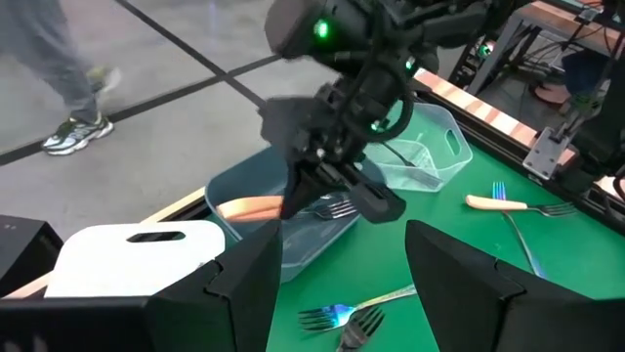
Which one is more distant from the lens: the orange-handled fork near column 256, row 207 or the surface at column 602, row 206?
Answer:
The surface at column 602, row 206
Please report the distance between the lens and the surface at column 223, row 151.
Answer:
Roughly 165 cm
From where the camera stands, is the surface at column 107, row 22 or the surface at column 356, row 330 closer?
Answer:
The surface at column 356, row 330
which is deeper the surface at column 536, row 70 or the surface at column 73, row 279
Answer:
The surface at column 536, row 70
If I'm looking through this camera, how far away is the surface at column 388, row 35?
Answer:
Roughly 24 cm
